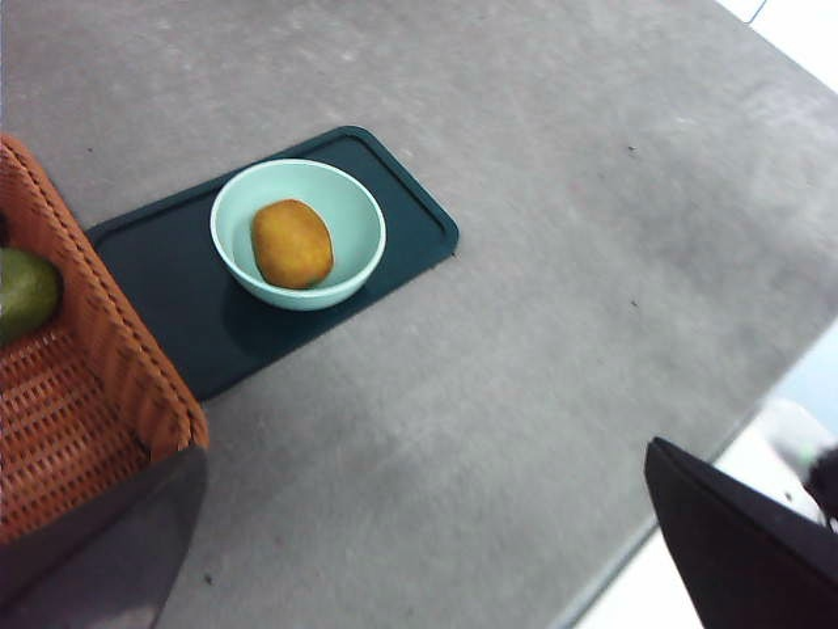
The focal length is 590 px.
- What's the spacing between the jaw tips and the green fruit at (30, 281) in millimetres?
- 344 millimeters
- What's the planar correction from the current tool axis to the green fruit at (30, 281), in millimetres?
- left by 242 millimeters / down by 36 millimeters
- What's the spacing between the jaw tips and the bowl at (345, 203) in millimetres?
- 370 millimeters
